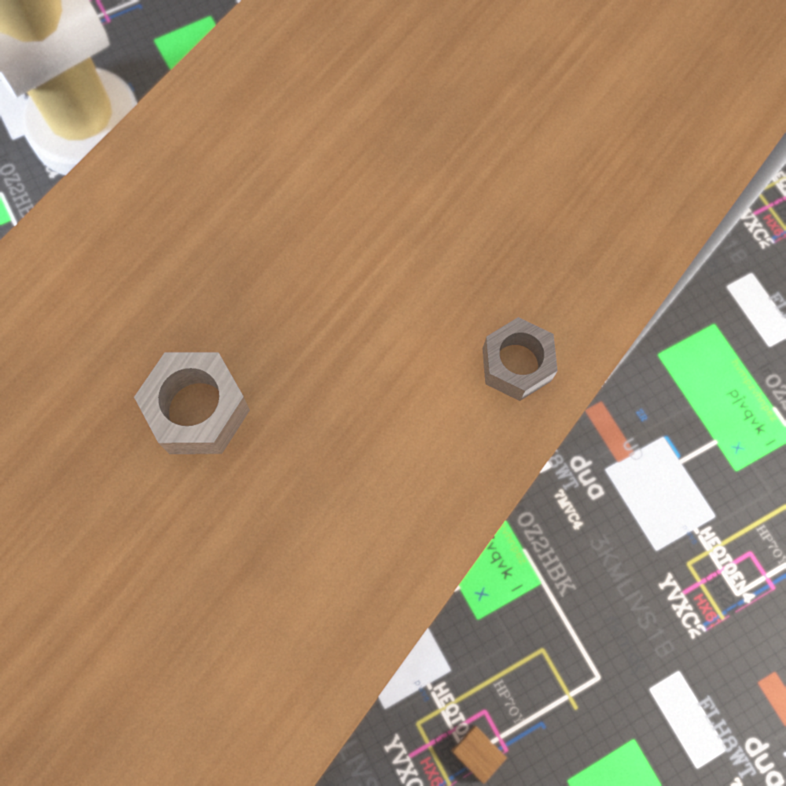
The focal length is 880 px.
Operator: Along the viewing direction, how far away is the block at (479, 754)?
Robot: 79.4 cm
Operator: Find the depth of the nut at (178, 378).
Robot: 24.6 cm
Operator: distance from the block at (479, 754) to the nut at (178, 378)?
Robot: 65.5 cm
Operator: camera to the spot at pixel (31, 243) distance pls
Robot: 26.6 cm
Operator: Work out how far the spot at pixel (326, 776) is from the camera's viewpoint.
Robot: 80.0 cm
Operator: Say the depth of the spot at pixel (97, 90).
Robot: 91.4 cm
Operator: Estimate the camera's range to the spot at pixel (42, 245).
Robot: 26.6 cm
